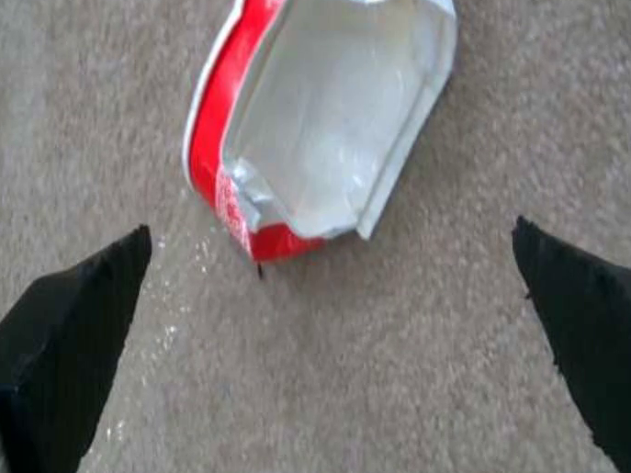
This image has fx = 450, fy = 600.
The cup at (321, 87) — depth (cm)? 17.1 cm.
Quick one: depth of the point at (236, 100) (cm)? 17.3 cm.
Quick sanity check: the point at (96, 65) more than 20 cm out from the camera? Yes.
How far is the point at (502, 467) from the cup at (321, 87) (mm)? 124 mm.
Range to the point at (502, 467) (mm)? 163 mm.
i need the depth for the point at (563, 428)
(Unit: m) 0.154 m.
